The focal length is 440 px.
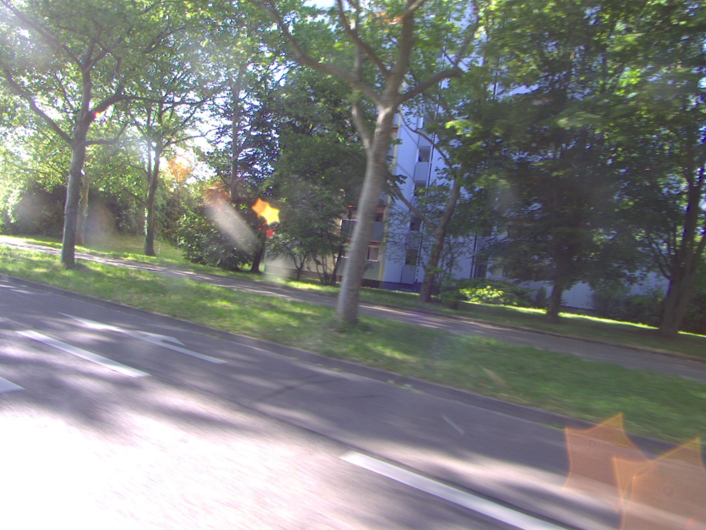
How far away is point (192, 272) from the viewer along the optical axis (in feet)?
71.9

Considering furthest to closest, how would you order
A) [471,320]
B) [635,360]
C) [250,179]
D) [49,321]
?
[250,179] > [471,320] > [635,360] > [49,321]

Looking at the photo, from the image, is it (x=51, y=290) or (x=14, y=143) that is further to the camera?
(x=14, y=143)

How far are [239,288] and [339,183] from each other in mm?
6201

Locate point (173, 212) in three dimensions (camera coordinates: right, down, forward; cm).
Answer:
(-2118, -590, 5019)

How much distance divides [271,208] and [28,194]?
99.2 ft

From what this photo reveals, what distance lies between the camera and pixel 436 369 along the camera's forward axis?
7.32 m

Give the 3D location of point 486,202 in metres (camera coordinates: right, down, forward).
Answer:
(3.90, -1.76, 13.16)

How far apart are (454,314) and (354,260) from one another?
7.39 metres

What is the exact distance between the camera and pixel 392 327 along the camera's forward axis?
10660mm

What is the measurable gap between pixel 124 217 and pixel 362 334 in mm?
41738

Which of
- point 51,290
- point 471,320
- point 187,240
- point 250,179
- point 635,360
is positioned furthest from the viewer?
point 187,240

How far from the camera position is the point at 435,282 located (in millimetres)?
18665

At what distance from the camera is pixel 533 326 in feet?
47.4

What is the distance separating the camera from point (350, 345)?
323 inches

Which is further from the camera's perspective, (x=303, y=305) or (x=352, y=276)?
(x=303, y=305)

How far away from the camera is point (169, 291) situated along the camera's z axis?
12.9 m

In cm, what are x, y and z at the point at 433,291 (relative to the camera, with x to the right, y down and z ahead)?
(379, 119, 2077)

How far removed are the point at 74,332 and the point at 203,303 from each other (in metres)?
4.26

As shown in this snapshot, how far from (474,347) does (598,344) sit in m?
5.79

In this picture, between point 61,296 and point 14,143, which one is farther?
point 14,143

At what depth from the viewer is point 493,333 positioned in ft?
41.3

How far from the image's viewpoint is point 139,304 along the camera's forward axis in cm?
1052
